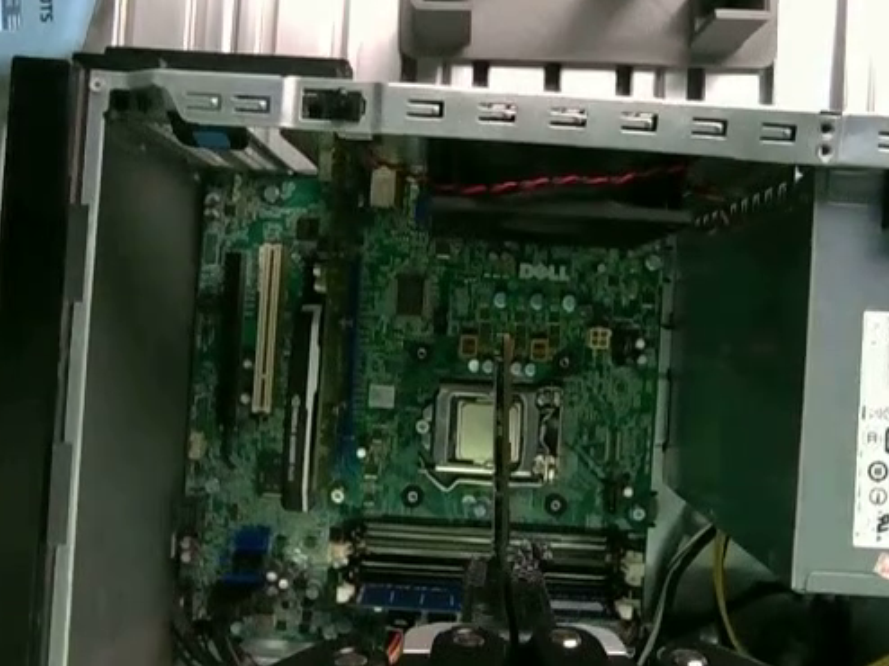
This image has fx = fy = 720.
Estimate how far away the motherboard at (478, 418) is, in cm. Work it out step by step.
Actual size ≈ 24.3 cm
Edge pixels: (193, 397), (654, 432)
Size in pixels = √((654 − 193)² + (432 − 397)²) = 462 px
Depth = focal length × actual size ÷ size in pixels = 720 × 24.3 ÷ 462 = 37.9 cm
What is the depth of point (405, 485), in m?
0.375
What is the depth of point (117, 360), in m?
0.260
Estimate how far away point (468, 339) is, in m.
0.370
